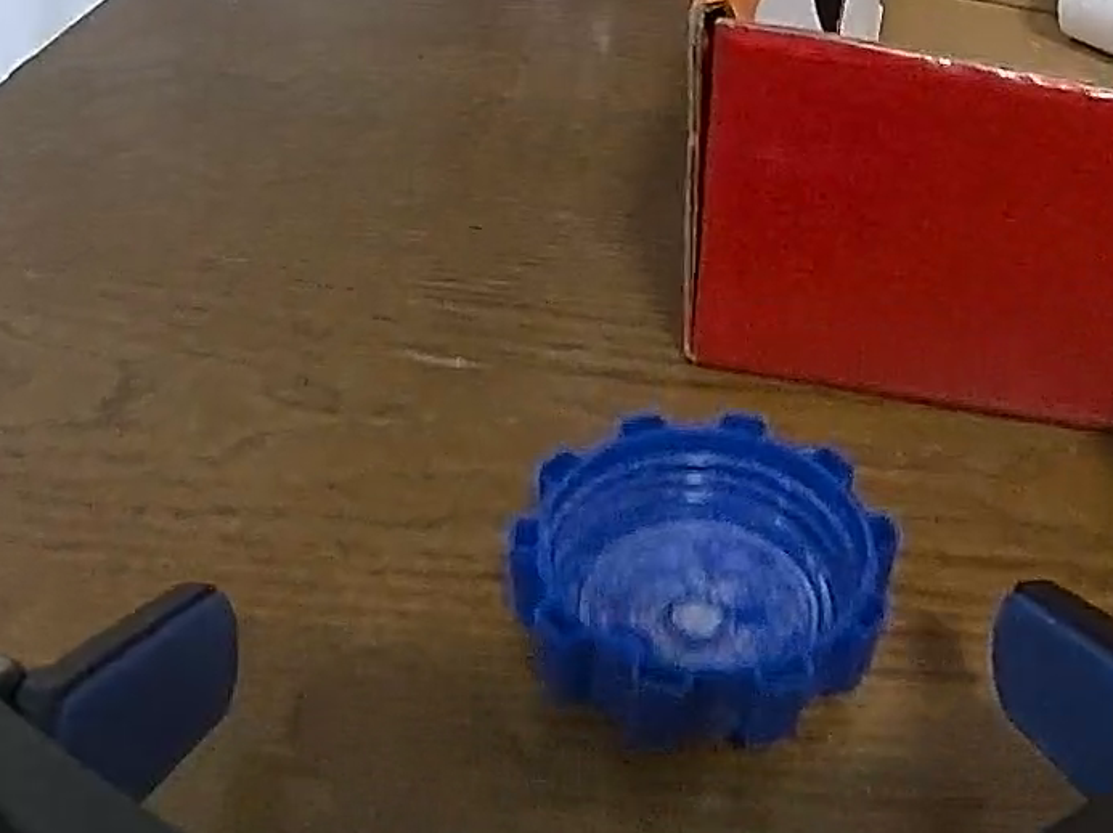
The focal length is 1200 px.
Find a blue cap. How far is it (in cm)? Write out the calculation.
Pixel: (699, 577)
Endpoints: (509, 582), (888, 576)
Size in the image = sqrt((888 - 509)**2 + (582 - 576)**2) = 379 px
Real size ~ 5.2 cm
Depth = focal length * real size / size in the image = 1200 * 5.2 / 379 = 16.5 cm
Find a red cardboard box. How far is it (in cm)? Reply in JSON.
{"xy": [930, 201], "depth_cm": 19.2}
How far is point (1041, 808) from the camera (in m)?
0.15
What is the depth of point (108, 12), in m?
0.37
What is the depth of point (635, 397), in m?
0.22
